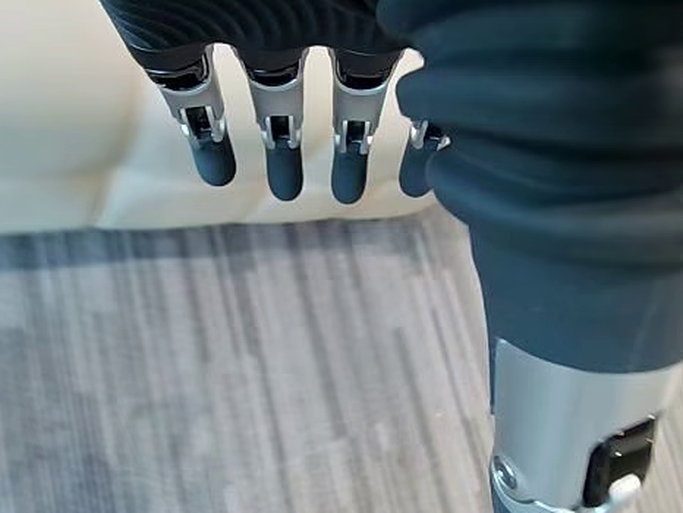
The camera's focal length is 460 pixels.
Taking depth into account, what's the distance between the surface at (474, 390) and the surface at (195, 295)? about 62.8 centimetres
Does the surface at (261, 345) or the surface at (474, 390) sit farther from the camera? the surface at (474, 390)
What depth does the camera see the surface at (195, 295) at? about 66.6 centimetres
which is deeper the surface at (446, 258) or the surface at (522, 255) the surface at (446, 258)
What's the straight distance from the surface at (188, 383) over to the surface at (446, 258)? about 63.3 centimetres
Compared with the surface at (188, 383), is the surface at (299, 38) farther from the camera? no
